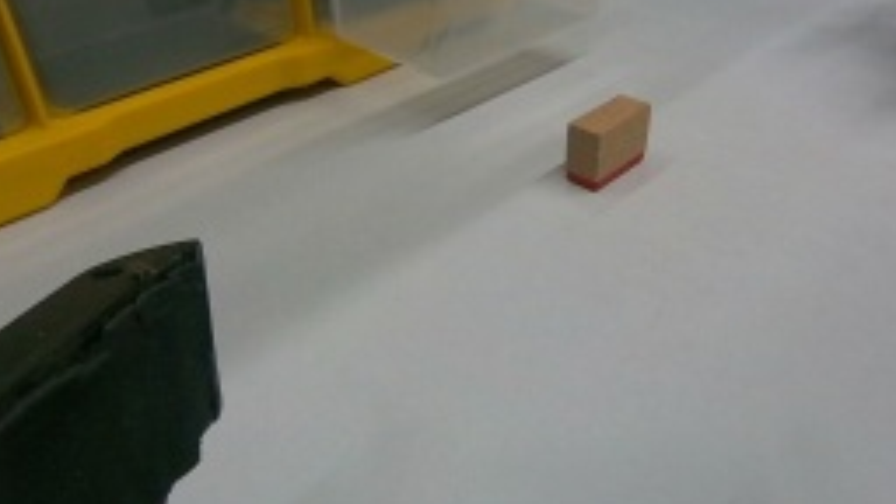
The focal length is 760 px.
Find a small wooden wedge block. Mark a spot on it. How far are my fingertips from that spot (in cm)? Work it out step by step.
Where the fingertips would meet: at (583, 296), depth ≈ 11.4 cm
Small wooden wedge block: at (607, 131), depth ≈ 28.2 cm
Ahead = object depth − fingertip depth = 28.2 − 11.4 = 16.8 cm
Right of the fingertips ≈ 2.3 cm
Down from the fingertips ≈ -5.0 cm
Straight-line distance = √(ahead² + right² + down²) = √(16.8² + 2.3² + (-5.0)²) = 17.7 cm
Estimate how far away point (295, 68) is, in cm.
34.6
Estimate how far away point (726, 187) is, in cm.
29.7
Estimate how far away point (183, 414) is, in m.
0.086
